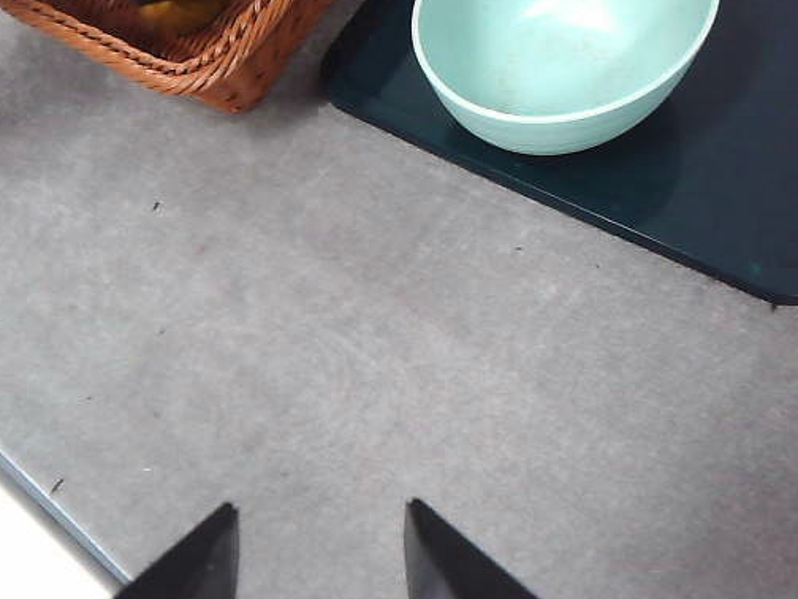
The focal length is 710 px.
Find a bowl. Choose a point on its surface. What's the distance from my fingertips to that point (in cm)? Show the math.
Where the fingertips would meet: at (323, 525), depth ≈ 12.3 cm
Bowl: at (550, 64), depth ≈ 34.8 cm
Forward = object depth - fingertip depth = 34.8 - 12.3 = 22.5 cm
Right of the fingertips ≈ 11.2 cm
Down from the fingertips ≈ -17.0 cm
Straight-line distance = √(forward² + right² + down²) = √(22.5² + 11.2² + (-17.0)²) = 30.3 cm
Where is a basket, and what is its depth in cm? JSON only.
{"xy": [227, 64], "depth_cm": 33.2}
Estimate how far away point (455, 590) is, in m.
0.089
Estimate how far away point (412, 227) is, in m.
0.346
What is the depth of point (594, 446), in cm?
28.8
